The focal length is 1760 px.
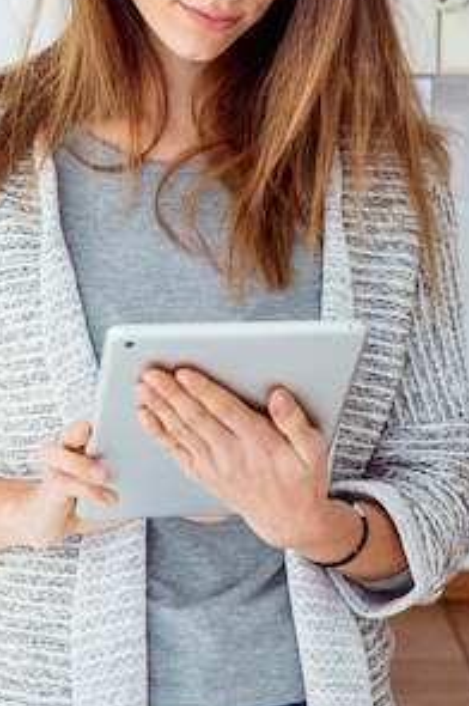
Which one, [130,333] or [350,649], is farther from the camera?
[350,649]

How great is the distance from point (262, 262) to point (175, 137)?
0.46 feet

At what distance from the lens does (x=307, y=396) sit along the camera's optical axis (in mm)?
1174

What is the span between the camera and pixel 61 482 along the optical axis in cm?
118

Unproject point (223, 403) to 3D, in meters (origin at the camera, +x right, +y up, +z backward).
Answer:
(-0.01, -0.03, -1.14)

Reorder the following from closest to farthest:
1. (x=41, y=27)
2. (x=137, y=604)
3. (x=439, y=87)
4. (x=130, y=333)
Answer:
(x=130, y=333) → (x=137, y=604) → (x=41, y=27) → (x=439, y=87)

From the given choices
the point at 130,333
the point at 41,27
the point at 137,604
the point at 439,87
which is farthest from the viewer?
the point at 439,87

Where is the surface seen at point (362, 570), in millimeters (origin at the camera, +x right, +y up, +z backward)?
(94, -160, -1313)

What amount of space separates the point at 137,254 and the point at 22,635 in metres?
0.30

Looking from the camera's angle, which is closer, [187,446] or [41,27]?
[187,446]

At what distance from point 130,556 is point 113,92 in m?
0.36

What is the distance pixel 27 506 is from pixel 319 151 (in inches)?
14.6

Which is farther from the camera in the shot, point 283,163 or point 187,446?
point 283,163

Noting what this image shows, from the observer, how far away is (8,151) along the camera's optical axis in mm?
1341

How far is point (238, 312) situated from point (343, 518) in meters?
0.17

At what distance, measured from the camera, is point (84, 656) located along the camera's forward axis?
4.19 ft

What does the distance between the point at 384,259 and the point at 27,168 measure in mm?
285

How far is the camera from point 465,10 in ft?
5.19

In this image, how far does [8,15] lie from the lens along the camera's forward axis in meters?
1.59

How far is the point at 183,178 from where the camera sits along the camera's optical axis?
1.36 m

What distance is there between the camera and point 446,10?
158 cm

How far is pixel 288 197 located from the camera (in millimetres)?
1371

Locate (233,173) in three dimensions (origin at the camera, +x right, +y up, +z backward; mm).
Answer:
(-1, 140, -1369)
